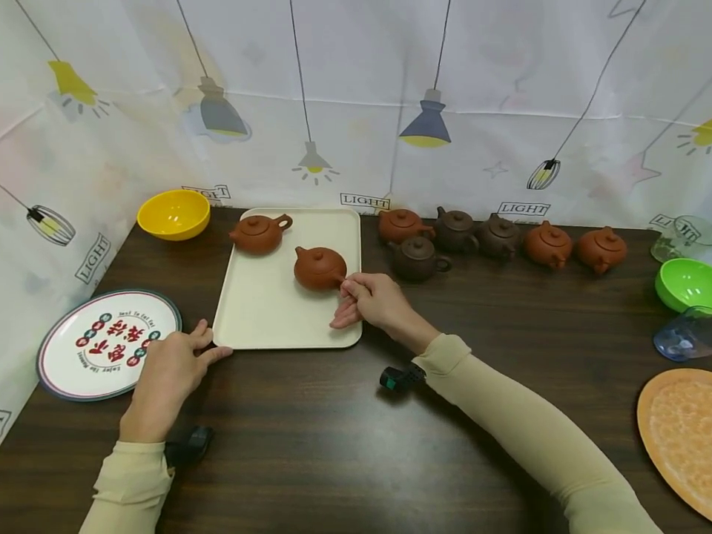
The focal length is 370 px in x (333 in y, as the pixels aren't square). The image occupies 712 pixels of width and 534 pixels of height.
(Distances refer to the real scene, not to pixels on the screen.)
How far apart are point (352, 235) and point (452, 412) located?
0.361m

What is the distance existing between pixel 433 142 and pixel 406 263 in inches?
8.13

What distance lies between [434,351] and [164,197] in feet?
1.842

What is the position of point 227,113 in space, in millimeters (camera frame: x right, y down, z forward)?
(-186, -249, 550)

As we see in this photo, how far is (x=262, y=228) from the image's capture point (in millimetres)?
619

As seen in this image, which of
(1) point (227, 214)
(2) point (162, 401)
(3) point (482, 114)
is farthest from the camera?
(1) point (227, 214)

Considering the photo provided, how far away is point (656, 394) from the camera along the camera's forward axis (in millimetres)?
468

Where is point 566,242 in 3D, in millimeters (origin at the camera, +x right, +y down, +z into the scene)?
(349, -44, 582)

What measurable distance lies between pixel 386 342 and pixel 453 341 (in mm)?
145

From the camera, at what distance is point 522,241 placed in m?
0.616

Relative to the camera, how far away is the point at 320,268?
0.545 m

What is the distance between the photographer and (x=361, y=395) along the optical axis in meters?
0.495

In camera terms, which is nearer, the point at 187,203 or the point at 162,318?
the point at 162,318

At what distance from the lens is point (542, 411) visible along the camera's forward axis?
352 millimetres

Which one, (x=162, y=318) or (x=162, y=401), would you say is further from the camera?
(x=162, y=318)

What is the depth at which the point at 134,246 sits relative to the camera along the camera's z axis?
0.697 m

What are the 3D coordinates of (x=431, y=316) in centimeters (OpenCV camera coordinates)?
(12.0, 8.7, 57.0)

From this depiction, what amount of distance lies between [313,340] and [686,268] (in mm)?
578

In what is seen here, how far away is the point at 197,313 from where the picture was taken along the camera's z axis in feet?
1.924

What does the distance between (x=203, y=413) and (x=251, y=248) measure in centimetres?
28.2

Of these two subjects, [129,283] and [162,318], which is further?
[129,283]

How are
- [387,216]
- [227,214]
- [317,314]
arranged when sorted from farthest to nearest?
[227,214], [387,216], [317,314]

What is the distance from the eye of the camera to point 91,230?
62.7cm
